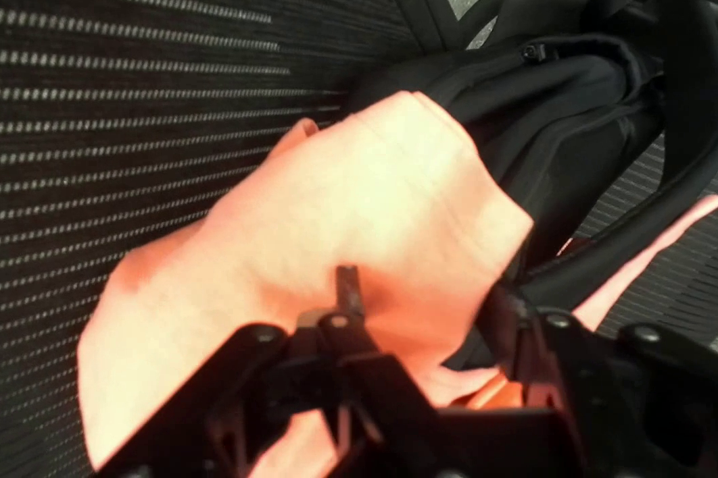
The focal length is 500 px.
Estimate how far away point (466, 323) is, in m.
0.161
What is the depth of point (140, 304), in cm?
16.6
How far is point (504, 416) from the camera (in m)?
0.095
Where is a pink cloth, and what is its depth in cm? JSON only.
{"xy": [321, 215], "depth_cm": 15.8}
